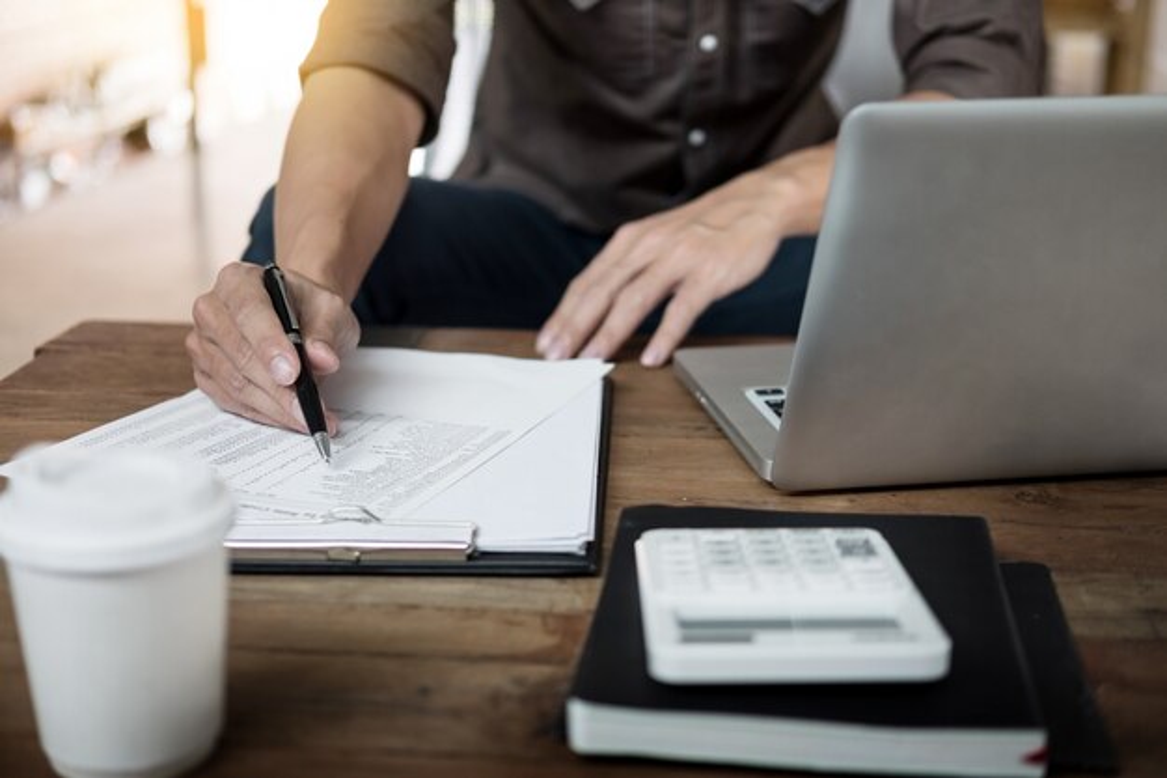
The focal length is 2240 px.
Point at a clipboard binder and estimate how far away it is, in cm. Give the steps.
Location: (433, 543)
Endpoints: (232, 569), (601, 517)
Apparent span = √((601 - 232)² + (569 - 517)²) = 373 px
Real span ≈ 19.5 cm
Depth = focal length · real span / apparent span = 2240 · 19.5 / 373 = 117.1 cm
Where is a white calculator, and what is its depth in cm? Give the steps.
Location: (782, 607)
Endpoints: (640, 592), (942, 629)
Apparent span = √((942 - 640)² + (629 - 592)²) = 304 px
Real span ≈ 13.9 cm
Depth = focal length · real span / apparent span = 2240 · 13.9 / 304 = 102.4 cm
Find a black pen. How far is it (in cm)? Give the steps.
Location: (304, 375)
Endpoints: (271, 263), (329, 461)
Apparent span = √((329 - 271)² + (461 - 263)²) = 206 px
Real span ≈ 12.1 cm
Depth = focal length · real span / apparent span = 2240 · 12.1 / 206 = 131.6 cm
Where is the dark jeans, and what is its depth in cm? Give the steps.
Location: (517, 263)
Endpoints: (254, 241), (802, 297)
Apparent span = √((802 - 254)² + (297 - 241)²) = 551 px
Real span ≈ 47.0 cm
Depth = focal length · real span / apparent span = 2240 · 47.0 / 551 = 191.1 cm
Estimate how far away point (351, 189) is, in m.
1.646
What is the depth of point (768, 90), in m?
2.093
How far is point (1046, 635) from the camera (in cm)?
110.3
